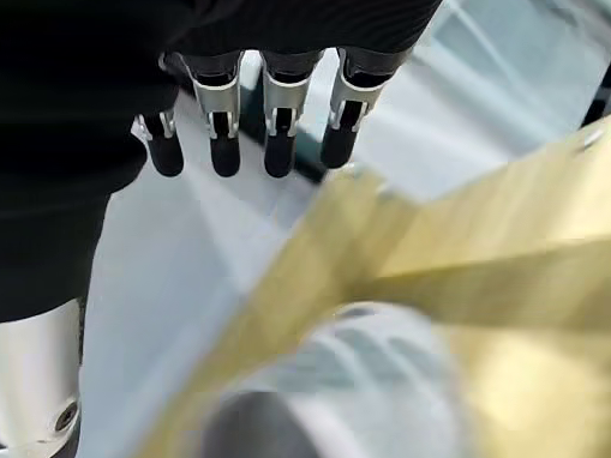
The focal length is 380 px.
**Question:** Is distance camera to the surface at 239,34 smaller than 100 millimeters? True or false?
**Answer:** true

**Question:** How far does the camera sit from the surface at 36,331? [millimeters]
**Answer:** 62

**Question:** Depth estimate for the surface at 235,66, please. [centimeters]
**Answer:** 13.1

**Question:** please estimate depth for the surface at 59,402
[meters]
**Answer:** 0.071

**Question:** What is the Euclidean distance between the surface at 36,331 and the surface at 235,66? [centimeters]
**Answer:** 10.5

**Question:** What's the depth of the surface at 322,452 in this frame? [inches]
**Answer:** 5.0

